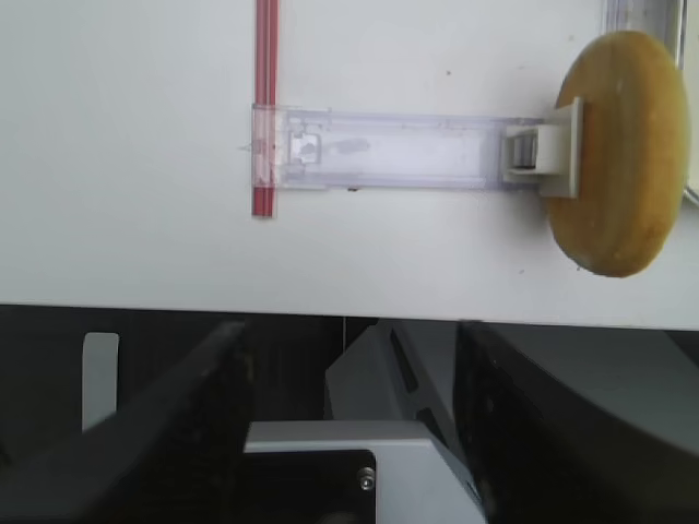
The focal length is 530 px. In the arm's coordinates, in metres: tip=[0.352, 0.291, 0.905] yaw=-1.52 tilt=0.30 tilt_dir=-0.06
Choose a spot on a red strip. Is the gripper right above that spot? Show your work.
Red strip: pixel (263, 49)
Spot straight below the gripper: (340, 269)
Gap right in the picture ≈ -0.036 m
Gap up in the picture ≈ 0.106 m
Picture right, in the arm's axes = (cos(yaw), sin(yaw)) = (cos(-1.52), sin(-1.52)) = (0.051, -0.999)
Picture up, in the arm's axes = (-sin(yaw), cos(yaw)) = (0.999, 0.051)
Move = gap right · picture right + gap up · picture up = -0.036 · (0.051, -0.999) + 0.106 · (0.999, 0.051) = (0.104, 0.041) m
New position = tip + move = (0.352, 0.291) + (0.104, 0.041) = (0.456, 0.332) m
Distance to move = √(0.104² + 0.041²) = 0.112 m
Lined up (within 0.02 m)? 0.112 ≥ 0.02, so no
